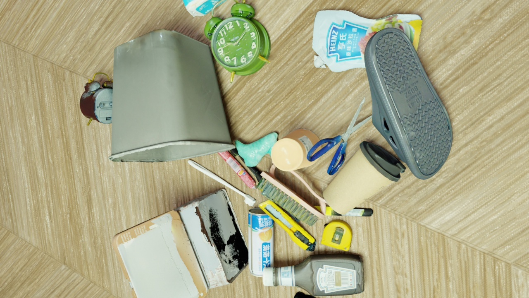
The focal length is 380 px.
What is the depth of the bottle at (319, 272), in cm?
74.8
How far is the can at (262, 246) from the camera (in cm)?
79.5
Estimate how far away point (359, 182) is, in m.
0.653
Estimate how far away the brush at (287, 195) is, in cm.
73.9
